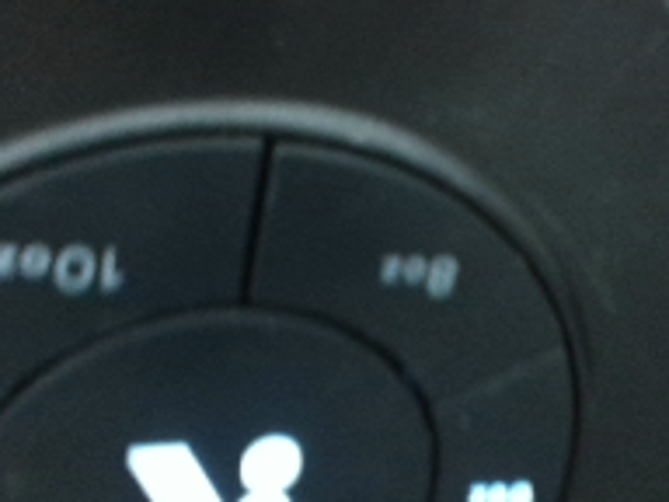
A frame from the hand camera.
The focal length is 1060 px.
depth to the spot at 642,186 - 8 centimetres.
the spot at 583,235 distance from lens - 8 centimetres.
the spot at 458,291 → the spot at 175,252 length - 2 centimetres.
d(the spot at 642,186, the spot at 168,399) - 4 centimetres.
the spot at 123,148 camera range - 7 centimetres.
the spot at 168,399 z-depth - 8 centimetres.
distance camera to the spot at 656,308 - 9 centimetres.
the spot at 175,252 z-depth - 7 centimetres.
